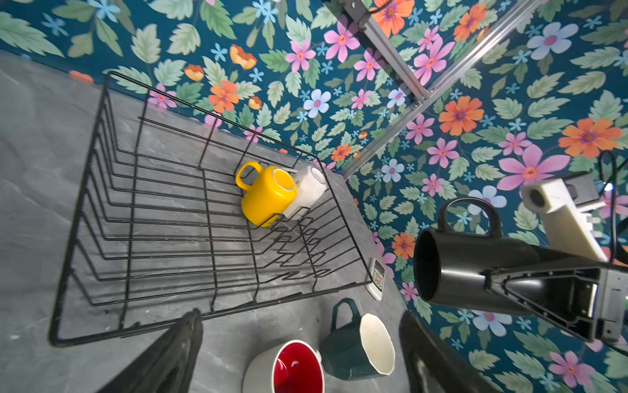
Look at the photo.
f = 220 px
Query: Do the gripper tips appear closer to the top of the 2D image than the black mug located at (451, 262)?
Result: no
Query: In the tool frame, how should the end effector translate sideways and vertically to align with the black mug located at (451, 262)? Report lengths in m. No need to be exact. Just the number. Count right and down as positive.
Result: [0.16, 0.07]
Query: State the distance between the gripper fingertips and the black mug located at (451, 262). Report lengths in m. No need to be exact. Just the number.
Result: 0.21
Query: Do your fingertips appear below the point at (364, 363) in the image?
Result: no
